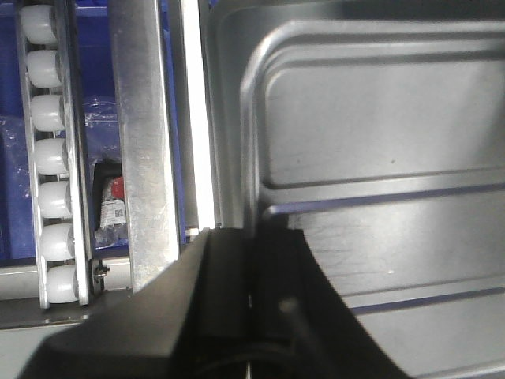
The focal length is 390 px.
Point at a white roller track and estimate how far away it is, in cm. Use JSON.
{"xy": [47, 158], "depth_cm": 32.7}
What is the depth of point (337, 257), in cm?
13.4
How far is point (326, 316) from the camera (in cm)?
7.4
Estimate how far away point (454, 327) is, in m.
0.144
